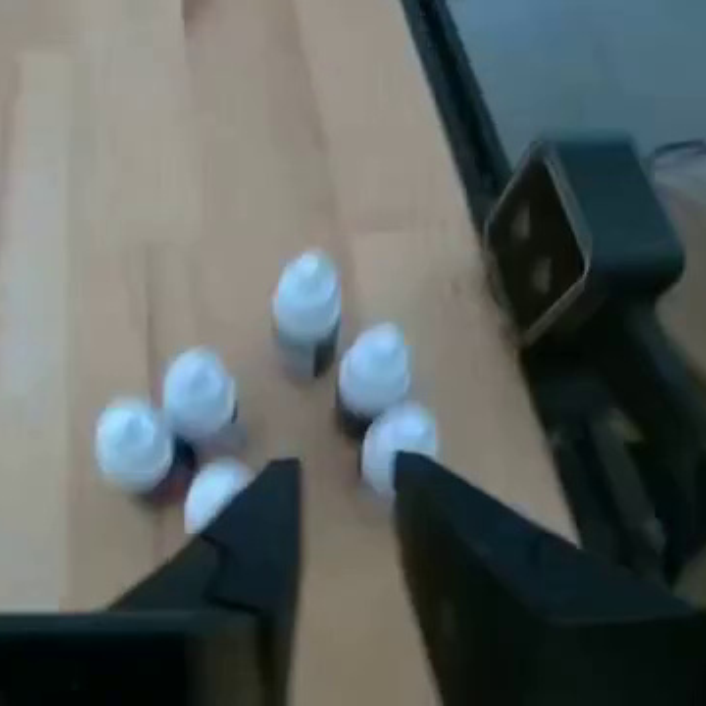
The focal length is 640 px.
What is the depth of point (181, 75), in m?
0.248
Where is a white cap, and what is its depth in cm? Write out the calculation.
Position in the image: (132, 434)
Edge pixels: (97, 446), (173, 446)
Size in the image = 173 - 97 = 76 px
Real size ≈ 1.7 cm
Depth = focal length × real size / size in the image = 640 × 1.7 / 76 = 14.3 cm
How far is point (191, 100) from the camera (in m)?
0.242
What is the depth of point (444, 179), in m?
0.226
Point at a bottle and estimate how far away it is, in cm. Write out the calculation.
Position in the image: (306, 304)
Edge pixels: (273, 315), (340, 315)
Size in the image = 340 - 273 = 67 px
Real size ≈ 1.7 cm
Depth = focal length × real size / size in the image = 640 × 1.7 / 67 = 16.2 cm
